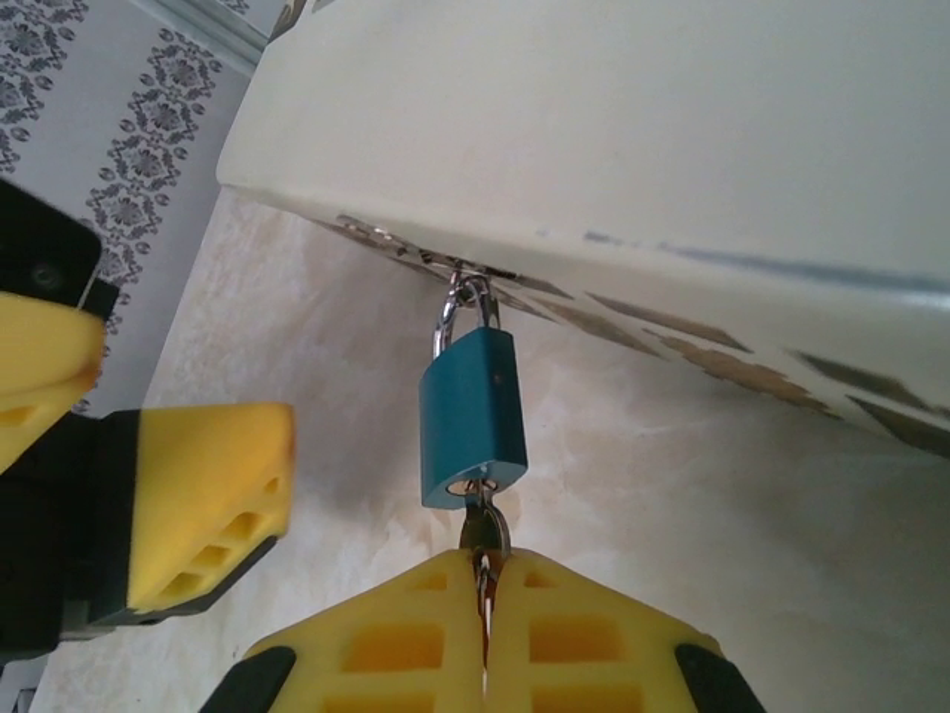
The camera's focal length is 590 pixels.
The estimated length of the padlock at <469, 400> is 0.04 metres.
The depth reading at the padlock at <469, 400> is 0.09 metres.
